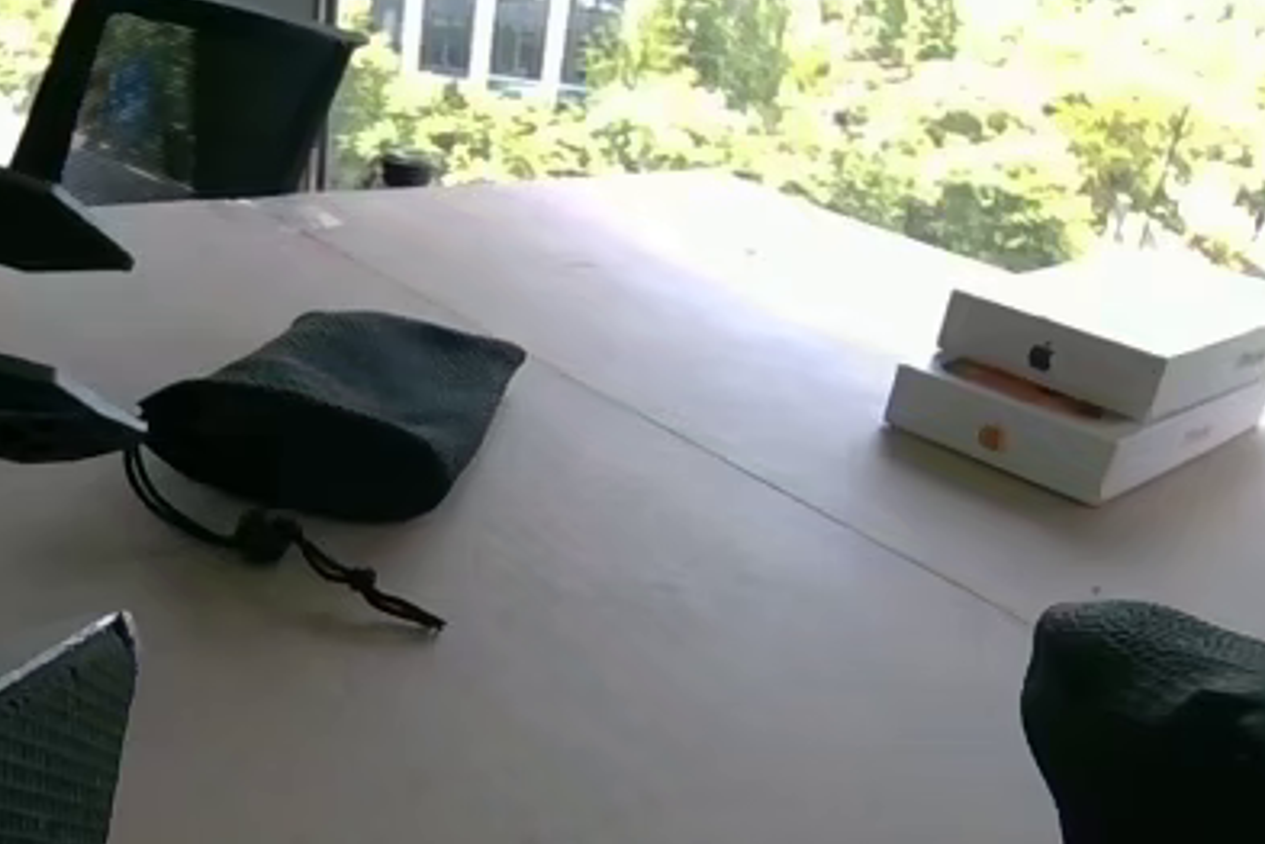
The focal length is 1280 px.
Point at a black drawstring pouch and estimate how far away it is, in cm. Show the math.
Pixel: (358, 417)
Edge pixels: (159, 392), (452, 481)
Apparent span = √((452 − 159)² + (481 − 392)²) = 306 px
Physical span ≈ 9.5 cm
Depth = focal length × physical span / apparent span = 1280 × 9.5 / 306 = 39.7 cm
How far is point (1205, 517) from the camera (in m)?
0.479
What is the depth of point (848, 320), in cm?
64.6
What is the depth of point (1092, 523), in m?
0.462
